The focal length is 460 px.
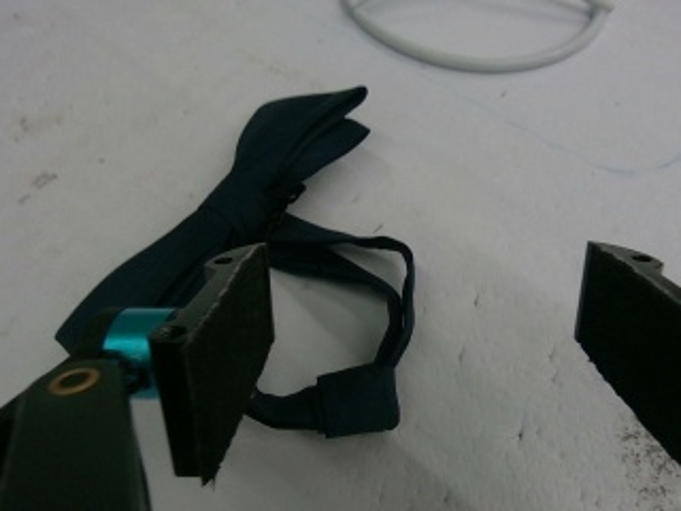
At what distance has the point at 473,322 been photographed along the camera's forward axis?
14.7 centimetres

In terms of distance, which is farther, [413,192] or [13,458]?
[413,192]

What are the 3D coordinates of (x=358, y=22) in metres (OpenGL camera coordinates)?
(0.009, 0.110, -0.218)

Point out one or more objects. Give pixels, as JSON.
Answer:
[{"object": "bow tie", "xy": [245, 213]}]

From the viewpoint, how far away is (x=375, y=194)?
0.173 metres

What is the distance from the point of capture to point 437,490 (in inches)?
4.90

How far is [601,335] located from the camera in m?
0.090

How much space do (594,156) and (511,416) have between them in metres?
0.110

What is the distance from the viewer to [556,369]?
0.138m

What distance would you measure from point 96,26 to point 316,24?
0.103 metres

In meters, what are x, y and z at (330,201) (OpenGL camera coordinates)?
(-0.003, 0.020, -0.172)

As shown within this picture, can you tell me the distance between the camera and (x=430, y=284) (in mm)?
154

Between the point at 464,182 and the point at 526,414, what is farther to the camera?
the point at 464,182

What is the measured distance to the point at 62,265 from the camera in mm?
164

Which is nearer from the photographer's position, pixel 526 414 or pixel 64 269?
pixel 526 414

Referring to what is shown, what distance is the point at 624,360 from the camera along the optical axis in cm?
8.3

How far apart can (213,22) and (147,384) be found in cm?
20.4

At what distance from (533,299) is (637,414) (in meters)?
0.072
